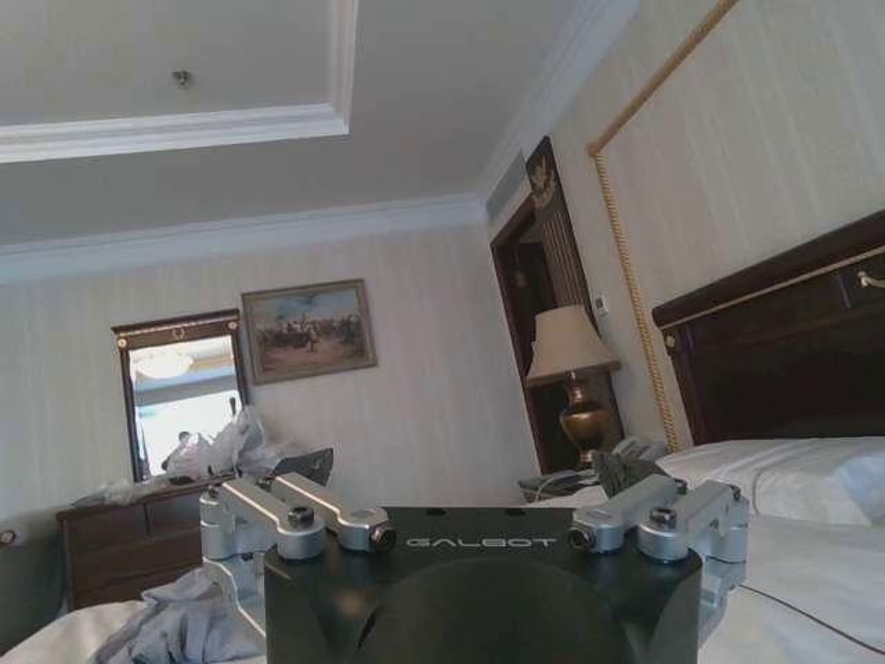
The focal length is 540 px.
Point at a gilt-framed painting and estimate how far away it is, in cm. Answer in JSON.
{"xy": [307, 328], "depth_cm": 358.0}
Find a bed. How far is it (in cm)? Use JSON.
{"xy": [815, 555], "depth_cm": 67.0}
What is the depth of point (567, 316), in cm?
240.4
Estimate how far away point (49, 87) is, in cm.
227.2
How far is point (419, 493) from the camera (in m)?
3.51
